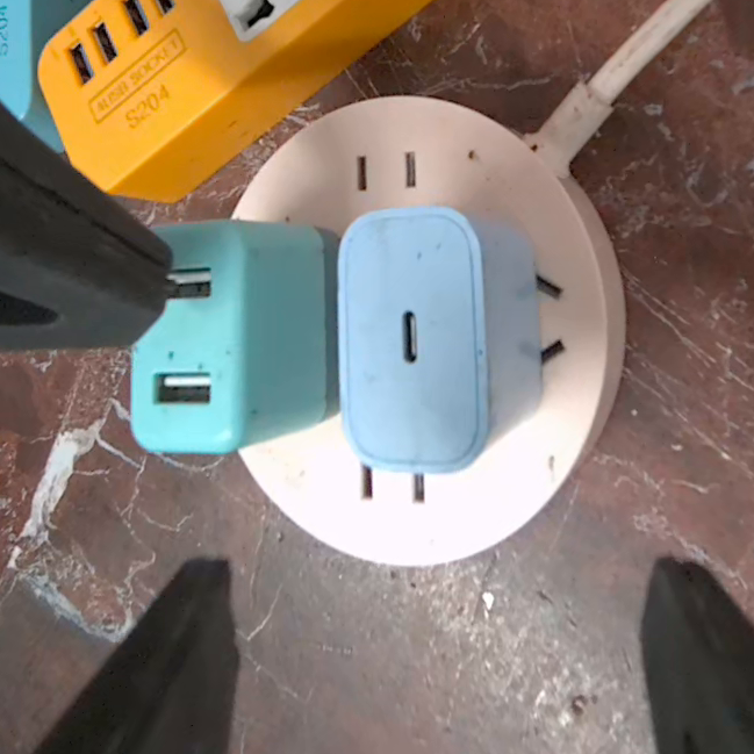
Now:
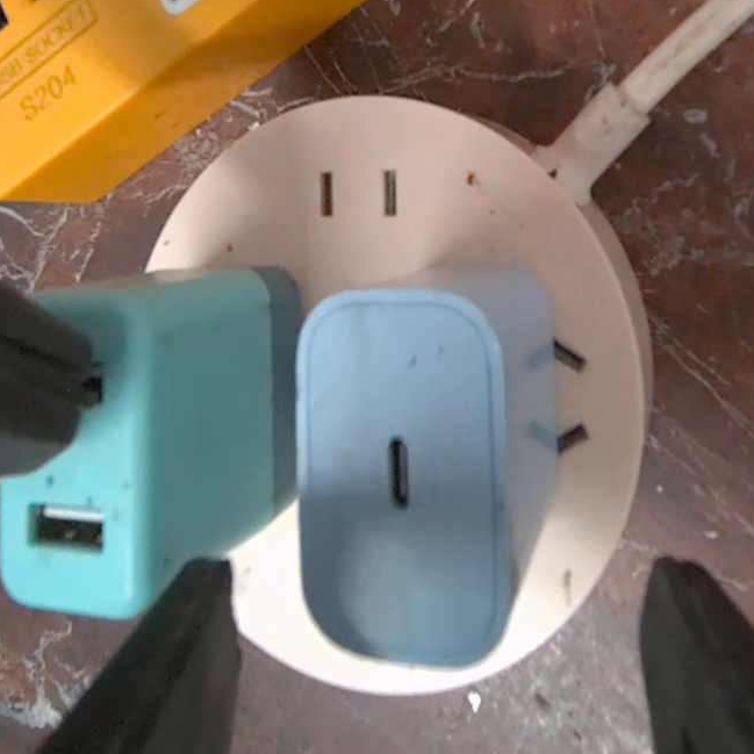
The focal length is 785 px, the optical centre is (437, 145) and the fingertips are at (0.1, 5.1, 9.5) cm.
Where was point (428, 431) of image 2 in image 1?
[430, 304]
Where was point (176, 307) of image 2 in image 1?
[259, 233]
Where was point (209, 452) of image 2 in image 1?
[283, 345]
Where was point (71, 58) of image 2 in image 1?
[166, 79]
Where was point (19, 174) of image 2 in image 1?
[124, 170]
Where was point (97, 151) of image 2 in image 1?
[184, 153]
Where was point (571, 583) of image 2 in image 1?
[554, 465]
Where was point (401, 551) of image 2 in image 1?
[411, 390]
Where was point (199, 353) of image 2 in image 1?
[275, 269]
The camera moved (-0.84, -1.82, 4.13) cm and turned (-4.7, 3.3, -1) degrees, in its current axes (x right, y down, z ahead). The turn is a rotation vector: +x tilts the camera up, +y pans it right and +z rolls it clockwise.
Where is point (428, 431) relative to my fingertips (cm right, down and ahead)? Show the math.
Match in image 1: (430, 304)
Lens distortion: small
With the camera's turn undone = (430, 304) rotated by (4.7, -3.3, 1) degrees = (383, 238)
Parallax in y = 238 - 431 = -193 px
Pixels from centre = 238 - 145 = 93 px
Depth = (focal length * move down - pixels from centre * move ahead) / parallax = (785 * (-1.82) - 93 * 4.13) / (-193) = (-1428.7 - 384.09) / (-193) = -1812.79 / (-193) = 9.4 cm
Right of the camera ~ -0.1 cm
Down from the camera ~ 3.2 cm
Offset = (right, down, depth) - fingertips = (-0.1, 3.2, 9.4) - (0.1, 5.1, 9.5) = (-0.2, -1.9, -0.1) cm
Would the fingertips close on that exact spot? maybe
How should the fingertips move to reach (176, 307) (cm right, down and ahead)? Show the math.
Match in image 1: (259, 233)
Lens distortion: small
With the camera's turn undone = (259, 233) rotated by (4.7, -3.3, 1) degrees = (211, 166)
Parallax in y = 166 - 307 = -141 px
Pixels from centre = 166 - 145 = 21 px
Depth = (focal length * move down - pixels from centre * move ahead) / parallax = (785 * (-1.82) - 21 * 4.13) / (-141) = (-1428.7 - 86.73) / (-141) = -1515.43 / (-141) = 10.7 cm
Right of the camera = (x - centre x) * depth / focal length = (176 - 437) * 10.7 / 785 = -3.6 cm
Down from the camera = (y - centre y) * depth / focal length = (307 - 145) * 10.7 / 785 = 2.2 cm
Offset = (right, down, depth) - fingertips = (-3.6, 2.2, 10.7) - (0.1, 5.1, 9.5) = (-3.7, -2.9, 1.2) cm
Would the fingertips close on that exact spot? no
